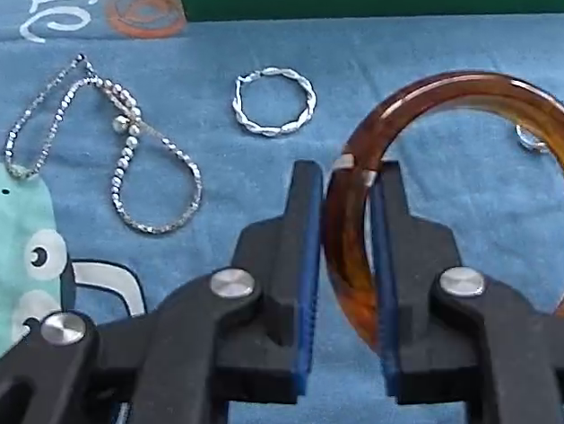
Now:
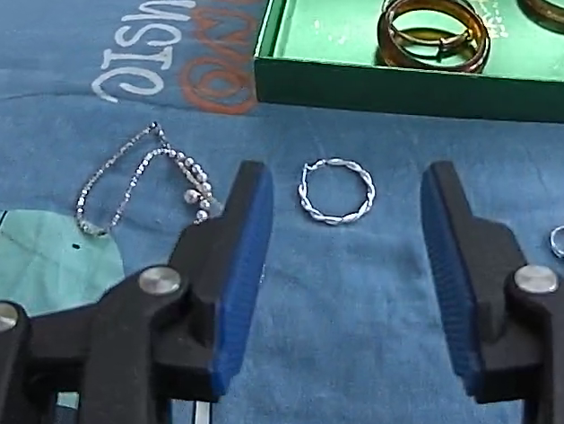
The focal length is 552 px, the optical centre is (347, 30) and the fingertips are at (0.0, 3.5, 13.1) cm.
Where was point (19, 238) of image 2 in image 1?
out of view
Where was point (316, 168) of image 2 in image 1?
[250, 80]
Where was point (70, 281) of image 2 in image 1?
[0, 228]
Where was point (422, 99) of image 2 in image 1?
[363, 0]
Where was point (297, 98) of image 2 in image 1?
[228, 13]
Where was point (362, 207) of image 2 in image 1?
[303, 115]
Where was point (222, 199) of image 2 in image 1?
[153, 123]
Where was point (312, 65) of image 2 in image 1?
out of view
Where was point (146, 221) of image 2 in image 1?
[75, 156]
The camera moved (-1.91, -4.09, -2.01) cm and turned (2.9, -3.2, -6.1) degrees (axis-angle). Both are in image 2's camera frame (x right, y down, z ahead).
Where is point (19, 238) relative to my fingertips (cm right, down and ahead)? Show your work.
Same point in image 1: out of view, so can't triangulate
Estimated depth ≈ 24.4 cm
Right of the camera ≈ -17.7 cm
Down from the camera ≈ 11.2 cm
From the fingertips = (right, down, depth) − fingertips = (-17.7, 11.2, 24.4) − (0.0, 3.5, 13.1) = (-17.7, 7.7, 11.3) cm
Would closing now pinch that exact spot? no
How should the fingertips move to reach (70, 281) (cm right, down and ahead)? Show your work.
Same point in image 1: (0, 228)
Lens distortion: too large to triangulate
Estimated depth ≈ 23.0 cm
Right of the camera ≈ -13.9 cm
Down from the camera ≈ 12.5 cm
From the fingertips = (right, down, depth) − fingertips = (-13.9, 12.5, 23.0) − (0.0, 3.5, 13.1) = (-13.9, 9.0, 9.9) cm
Would closing now pinch that exact spot? no
